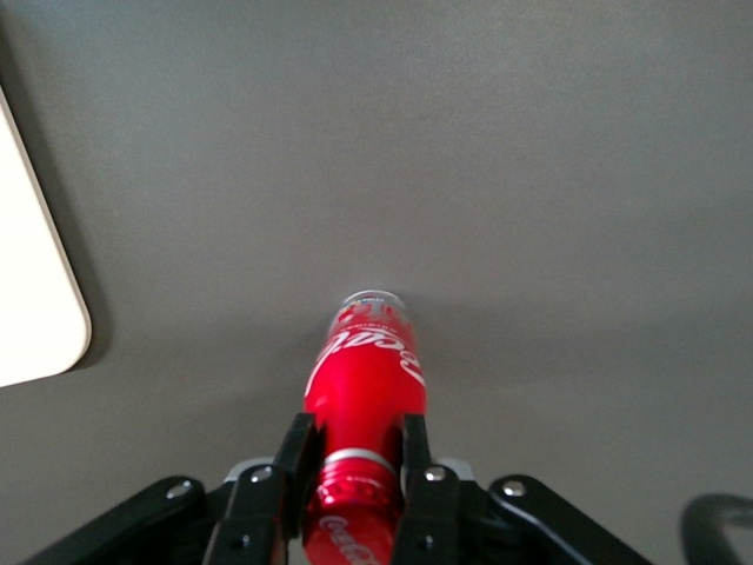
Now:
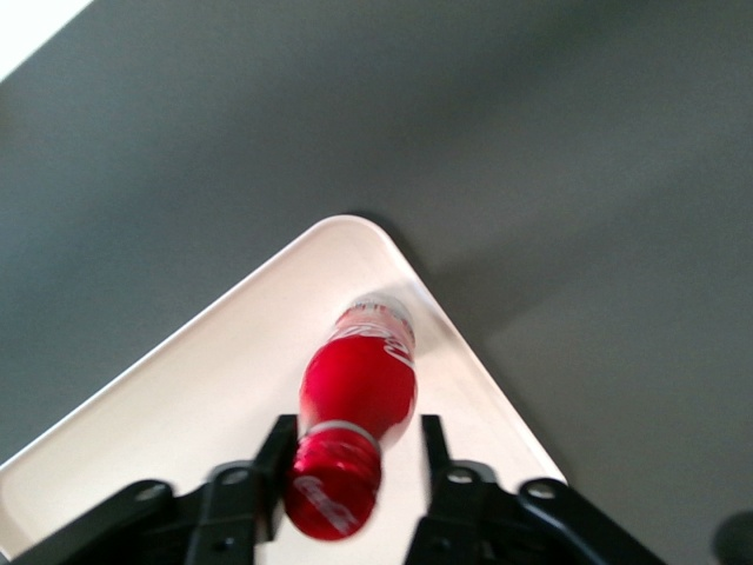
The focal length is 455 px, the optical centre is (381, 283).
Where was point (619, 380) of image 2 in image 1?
[169, 243]
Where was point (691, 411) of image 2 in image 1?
[233, 305]
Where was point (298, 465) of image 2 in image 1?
moved
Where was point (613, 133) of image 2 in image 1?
out of view
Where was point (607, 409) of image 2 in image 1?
[149, 269]
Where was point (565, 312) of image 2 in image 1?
[131, 146]
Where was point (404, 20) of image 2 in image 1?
out of view
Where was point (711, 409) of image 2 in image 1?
[253, 310]
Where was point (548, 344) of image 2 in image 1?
[105, 174]
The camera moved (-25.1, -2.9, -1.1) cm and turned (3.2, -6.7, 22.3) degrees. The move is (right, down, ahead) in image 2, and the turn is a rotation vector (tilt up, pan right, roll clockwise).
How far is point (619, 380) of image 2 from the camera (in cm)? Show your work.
In image 1: (169, 243)
Lens distortion: small
Without the rotation = (169, 243) rotated by (-3.2, 6.7, -22.3) degrees = (235, 339)
Parallax in x = 235 - 619 = -384 px
Pixels from centre = 235 - 381 = -146 px
Depth = (focal length × move right - pixels from centre × move ahead) / parallax = (455 × (-25.1) - (-146) × (-1.1)) / (-384) = (-11420.5 - 160.6) / (-384) = -11581.1 / (-384) = 30.2 cm
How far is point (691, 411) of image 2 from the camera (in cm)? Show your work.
In image 1: (233, 305)
Lens distortion: small
Without the rotation = (233, 305) rotated by (-3.2, 6.7, -22.3) degrees = (311, 372)
Parallax in x = 311 - 691 = -380 px
Pixels from centre = 311 - 381 = -70 px
Depth = (focal length × move right - pixels from centre × move ahead) / parallax = (455 × (-25.1) - (-70) × (-1.1)) / (-380) = (-11420.5 - 77) / (-380) = -11497.5 / (-380) = 30.3 cm
